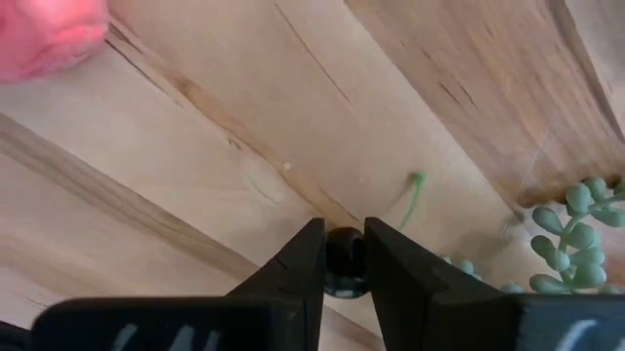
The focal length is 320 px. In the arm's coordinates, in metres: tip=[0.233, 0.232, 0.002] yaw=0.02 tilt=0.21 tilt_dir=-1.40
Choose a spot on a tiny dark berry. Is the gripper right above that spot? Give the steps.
Tiny dark berry: at (342, 263)
Spot straight below the gripper: (345, 207)
Error right in the image ≈ -0.002 m
Error up in the image ≈ -0.010 m
Image right, in the arm's axes = (cos(yaw), sin(yaw)) = (cos(0.02), sin(0.02)) = (1.000, 0.020)
Image up, in the arm's axes = (-sin(yaw), cos(yaw)) = (-0.020, 1.000)
Move = error right × image right + error up × image up = -0.002 × (1.000, 0.020) + (-0.010) × (-0.020, 1.000) = (-0.002, -0.010) m
Target = tip + move = (0.233, 0.232) + (-0.002, -0.010) = (0.231, 0.222) m
Distance to move = √((-0.002)² + (-0.010)²) = 0.010 m
Lined up (within 0.02 m)? 0.010 < 0.02, so yes
